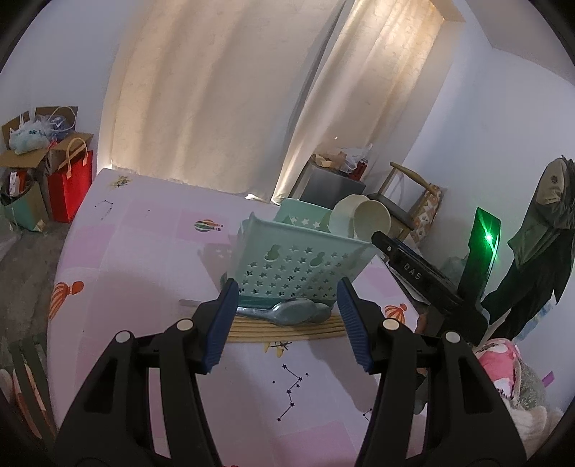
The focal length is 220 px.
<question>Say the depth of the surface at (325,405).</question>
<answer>That's 20.6 centimetres.</answer>
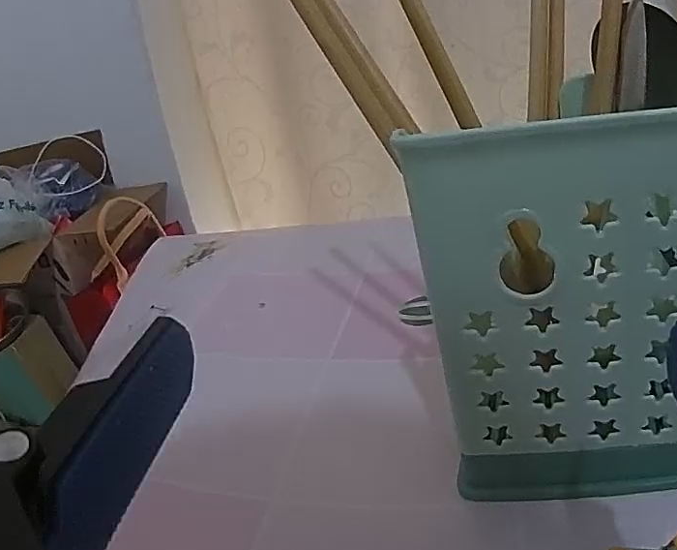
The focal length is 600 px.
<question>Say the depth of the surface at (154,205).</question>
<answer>That's 134.8 centimetres.</answer>
